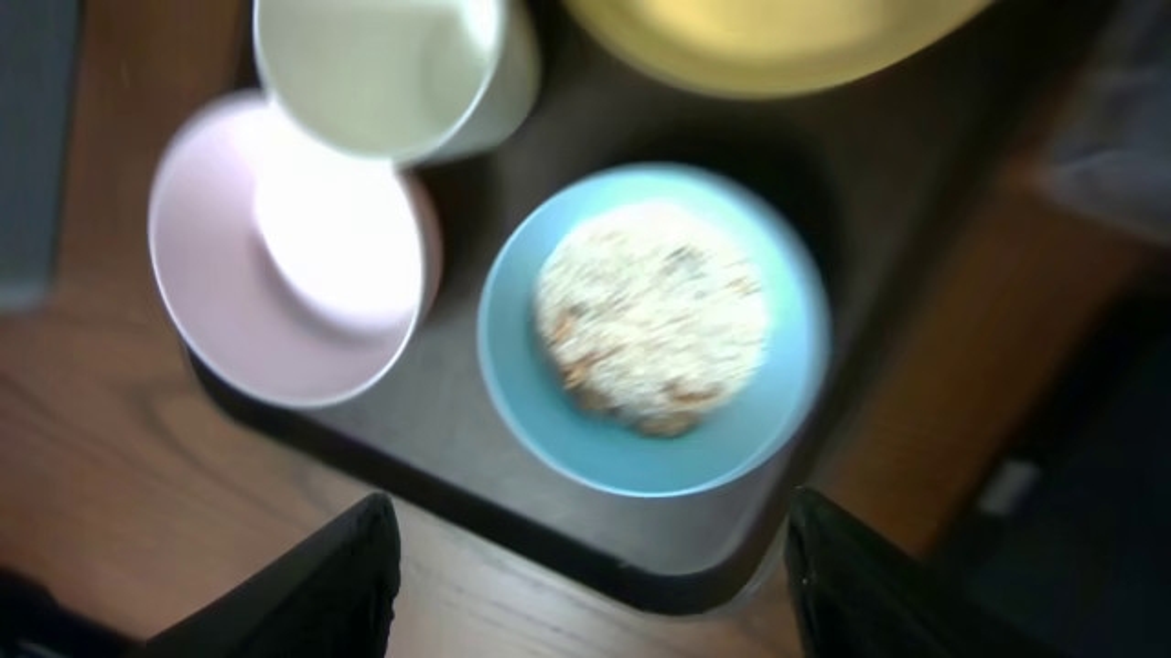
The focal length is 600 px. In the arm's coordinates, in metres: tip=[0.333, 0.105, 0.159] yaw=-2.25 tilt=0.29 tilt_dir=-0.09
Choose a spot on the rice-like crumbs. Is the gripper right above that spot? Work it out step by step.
Rice-like crumbs: pixel (652, 313)
Spot straight below the gripper: (644, 339)
Offset right in the image ≈ 0.003 m
Offset up in the image ≈ 0.010 m
Image right, in the arm's axes = (cos(yaw), sin(yaw)) = (cos(-2.25), sin(-2.25)) = (-0.628, -0.778)
Image up, in the arm's axes = (-sin(yaw), cos(yaw)) = (0.778, -0.628)
Move = offset right × image right + offset up × image up = 0.003 × (-0.628, -0.778) + 0.010 × (0.778, -0.628) = (0.006, -0.009) m
Goal = tip + move = (0.333, 0.105) + (0.006, -0.009) = (0.339, 0.096) m
Distance to move = √(0.006² + (-0.009)²) = 0.011 m
Lined up (within 0.02 m)? 0.011 < 0.02, so yes
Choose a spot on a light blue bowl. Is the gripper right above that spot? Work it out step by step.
Light blue bowl: pixel (522, 366)
Spot straight below the gripper: (644, 339)
Offset right in the image ≈ -0.048 m
Offset up in the image ≈ -0.009 m
Image right, in the arm's axes = (cos(yaw), sin(yaw)) = (cos(-2.25), sin(-2.25)) = (-0.628, -0.778)
Image up, in the arm's axes = (-sin(yaw), cos(yaw)) = (0.778, -0.628)
Move = offset right × image right + offset up × image up = -0.048 × (-0.628, -0.778) + (-0.009) × (0.778, -0.628) = (0.023, 0.043) m
Goal = tip + move = (0.333, 0.105) + (0.023, 0.043) = (0.356, 0.148) m
Distance to move = √(0.023² + 0.043²) = 0.049 m
Lined up (within 0.02 m)? 0.049 ≥ 0.02, so no
